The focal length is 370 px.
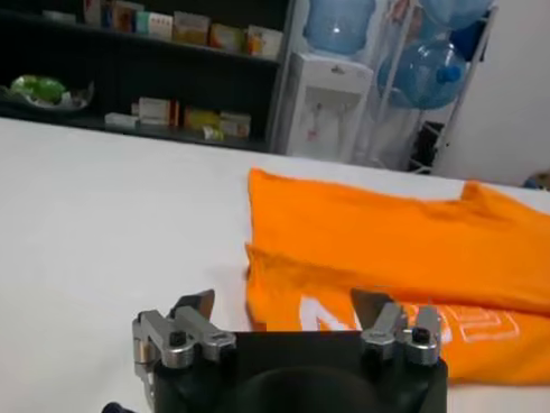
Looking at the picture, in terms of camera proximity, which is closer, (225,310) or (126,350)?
(126,350)

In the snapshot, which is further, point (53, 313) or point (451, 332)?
point (451, 332)

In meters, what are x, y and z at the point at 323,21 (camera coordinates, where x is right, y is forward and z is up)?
(0.191, 1.470, 0.733)

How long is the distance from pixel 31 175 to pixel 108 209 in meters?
0.113

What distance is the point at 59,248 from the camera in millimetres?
310

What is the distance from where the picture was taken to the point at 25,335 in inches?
9.09

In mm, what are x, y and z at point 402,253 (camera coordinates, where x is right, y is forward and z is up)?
(138, 399, -50)

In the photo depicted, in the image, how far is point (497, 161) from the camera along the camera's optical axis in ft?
7.104

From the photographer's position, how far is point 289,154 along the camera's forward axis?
160.7 centimetres

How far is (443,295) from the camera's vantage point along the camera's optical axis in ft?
1.078

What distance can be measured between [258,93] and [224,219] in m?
1.523

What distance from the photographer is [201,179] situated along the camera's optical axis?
1.570 feet

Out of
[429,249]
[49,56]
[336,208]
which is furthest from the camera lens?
[49,56]

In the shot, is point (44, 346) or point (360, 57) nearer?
point (44, 346)

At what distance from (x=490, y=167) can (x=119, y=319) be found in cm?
238.9

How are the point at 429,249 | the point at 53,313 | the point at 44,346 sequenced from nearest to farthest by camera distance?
the point at 44,346 < the point at 53,313 < the point at 429,249

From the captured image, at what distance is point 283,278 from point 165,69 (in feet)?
5.442

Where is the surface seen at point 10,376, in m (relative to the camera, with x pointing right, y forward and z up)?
(-0.152, 0.206, -0.097)

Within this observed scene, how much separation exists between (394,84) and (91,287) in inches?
62.27

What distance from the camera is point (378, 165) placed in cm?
205.5

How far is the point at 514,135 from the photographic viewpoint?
6.885 ft

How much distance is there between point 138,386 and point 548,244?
1.694ft

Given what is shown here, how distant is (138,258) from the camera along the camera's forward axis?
12.44 inches
